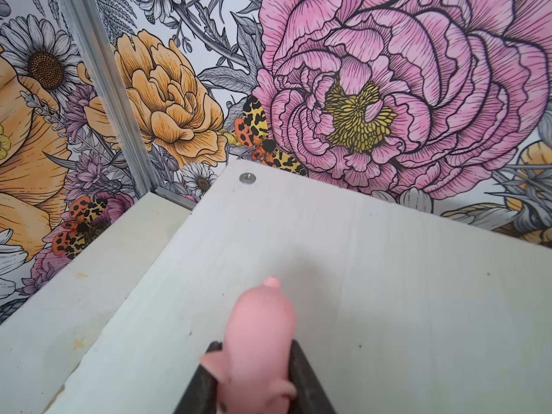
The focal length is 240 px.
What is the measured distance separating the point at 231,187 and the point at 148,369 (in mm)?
108

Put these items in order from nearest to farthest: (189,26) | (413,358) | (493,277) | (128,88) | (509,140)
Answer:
1. (413,358)
2. (493,277)
3. (509,140)
4. (189,26)
5. (128,88)

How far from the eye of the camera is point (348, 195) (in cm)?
17.2

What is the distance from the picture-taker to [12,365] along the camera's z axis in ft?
1.137

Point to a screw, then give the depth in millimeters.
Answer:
(248, 178), 175 millimeters

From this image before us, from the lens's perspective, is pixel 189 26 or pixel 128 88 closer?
pixel 189 26

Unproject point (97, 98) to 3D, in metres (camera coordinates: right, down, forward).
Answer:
(-0.379, -0.214, 0.477)

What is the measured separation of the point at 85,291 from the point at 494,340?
0.591 m

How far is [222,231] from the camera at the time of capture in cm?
14.0

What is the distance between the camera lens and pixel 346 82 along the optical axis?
330 mm

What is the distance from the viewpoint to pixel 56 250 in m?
0.484

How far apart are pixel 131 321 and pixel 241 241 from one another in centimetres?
6.6

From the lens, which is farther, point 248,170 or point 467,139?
point 467,139

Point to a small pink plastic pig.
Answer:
[262, 339]

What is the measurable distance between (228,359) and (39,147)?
55.8 cm

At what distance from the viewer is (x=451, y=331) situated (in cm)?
11.7

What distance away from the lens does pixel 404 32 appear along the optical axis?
0.921ft

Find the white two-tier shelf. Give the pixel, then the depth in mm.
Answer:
[398,288], 129 mm

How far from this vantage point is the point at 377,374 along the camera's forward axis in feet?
0.330

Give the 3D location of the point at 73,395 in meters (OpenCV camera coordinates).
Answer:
(-0.078, 0.068, 0.081)
